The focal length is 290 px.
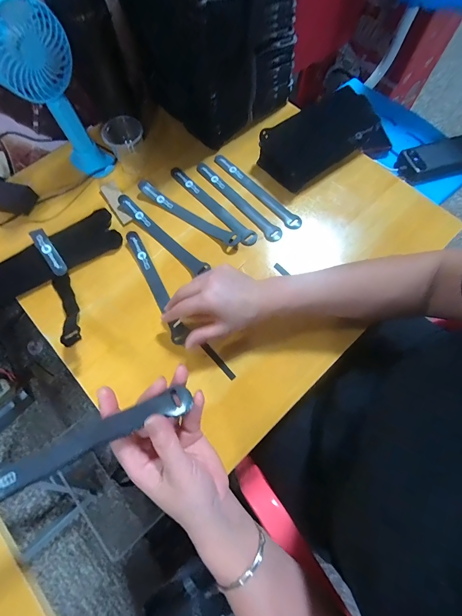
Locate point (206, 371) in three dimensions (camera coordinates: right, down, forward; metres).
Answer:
(-0.033, 0.086, 0.388)

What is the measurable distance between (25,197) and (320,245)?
0.52m

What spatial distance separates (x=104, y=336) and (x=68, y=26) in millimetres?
427

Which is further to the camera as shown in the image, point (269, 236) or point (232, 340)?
point (269, 236)

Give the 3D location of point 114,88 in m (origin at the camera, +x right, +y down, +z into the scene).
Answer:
(-0.189, -0.356, 0.464)

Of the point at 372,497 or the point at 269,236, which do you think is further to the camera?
the point at 269,236

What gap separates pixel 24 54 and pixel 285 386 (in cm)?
55.6

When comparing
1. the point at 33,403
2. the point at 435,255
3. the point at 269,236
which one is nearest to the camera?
the point at 435,255

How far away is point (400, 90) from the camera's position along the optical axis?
1236 mm

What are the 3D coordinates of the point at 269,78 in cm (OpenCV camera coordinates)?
(7.2, -42.4, 52.7)

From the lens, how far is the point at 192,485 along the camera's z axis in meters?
0.24

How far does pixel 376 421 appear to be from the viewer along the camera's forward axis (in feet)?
1.20

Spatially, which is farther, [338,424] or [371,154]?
[371,154]

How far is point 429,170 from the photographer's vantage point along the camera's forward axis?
0.66 metres

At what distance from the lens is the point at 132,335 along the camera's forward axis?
1.343ft

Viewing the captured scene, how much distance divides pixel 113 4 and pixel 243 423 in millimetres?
733

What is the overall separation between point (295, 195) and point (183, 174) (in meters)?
0.20

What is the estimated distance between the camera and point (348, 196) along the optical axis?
1.653ft

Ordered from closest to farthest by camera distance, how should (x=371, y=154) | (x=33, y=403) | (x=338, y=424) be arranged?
(x=338, y=424)
(x=371, y=154)
(x=33, y=403)

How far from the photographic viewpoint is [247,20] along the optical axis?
17.24 inches

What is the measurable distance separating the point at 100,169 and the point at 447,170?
2.523 ft

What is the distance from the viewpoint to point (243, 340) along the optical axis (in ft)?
1.30

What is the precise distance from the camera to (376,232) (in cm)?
48.7
